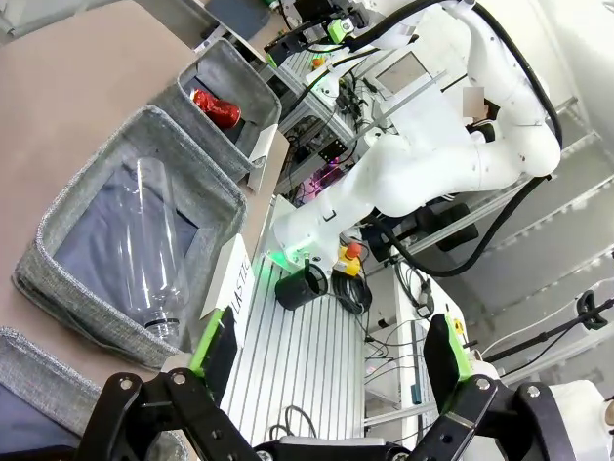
### Which one's further back, the surface at 354,391 or the surface at 437,165?
The surface at 354,391.

### Which one's further back, the surface at 304,181 or the surface at 347,27?
The surface at 304,181.

### Which one's further back, the surface at 229,23 or the surface at 413,105?
The surface at 413,105.

### What distance is the surface at 61,33 from the camera at?
0.480 m.

### Based on this photo, what's the distance between the surface at 304,181 and the surface at 413,105?
0.821 m.

